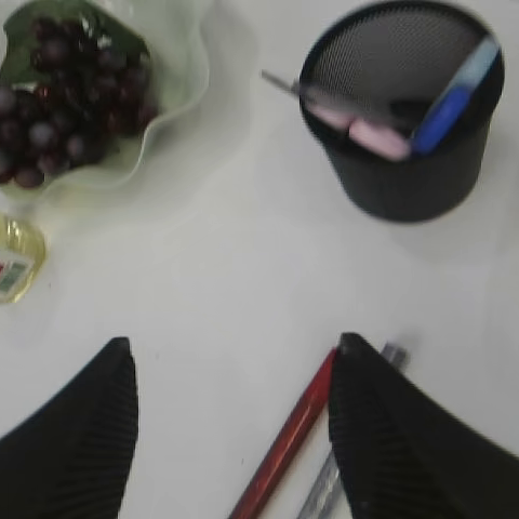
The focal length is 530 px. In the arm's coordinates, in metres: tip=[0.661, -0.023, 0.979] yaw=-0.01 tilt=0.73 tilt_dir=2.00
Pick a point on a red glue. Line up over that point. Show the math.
Red glue: pixel (287, 443)
Spot straight below the gripper: (345, 354)
Error right in the picture ≈ -0.032 m
Error up in the picture ≈ -0.046 m
Picture right, in the arm's axes = (cos(yaw), sin(yaw)) = (cos(-0.01), sin(-0.01)) = (1.000, -0.010)
Picture up, in the arm's axes = (-sin(yaw), cos(yaw)) = (0.010, 1.000)
Move = error right · picture right + error up · picture up = -0.032 · (1.000, -0.010) + (-0.046) · (0.010, 1.000) = (-0.032, -0.046) m
New position = tip + move = (0.661, -0.023) + (-0.032, -0.046) = (0.629, -0.069) m
Distance to move = √((-0.032)² + (-0.046)²) = 0.056 m
Lined up already (within 0.02 m)? 0.056 ≥ 0.02, so no
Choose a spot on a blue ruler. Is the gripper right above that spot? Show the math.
Blue ruler: pixel (454, 103)
Spot straight below the gripper: (345, 354)
Error right in the picture ≈ 0.061 m
Error up in the picture ≈ 0.097 m
Picture right, in the arm's axes = (cos(yaw), sin(yaw)) = (cos(-0.01), sin(-0.01)) = (1.000, -0.010)
Picture up, in the arm's axes = (-sin(yaw), cos(yaw)) = (0.010, 1.000)
Move = error right · picture right + error up · picture up = 0.061 · (1.000, -0.010) + 0.097 · (0.010, 1.000) = (0.062, 0.096) m
New position = tip + move = (0.661, -0.023) + (0.062, 0.096) = (0.723, 0.073) m
Distance to move = √(0.062² + 0.096²) = 0.114 m
Lined up (within 0.02 m)? 0.114 ≥ 0.02, so no
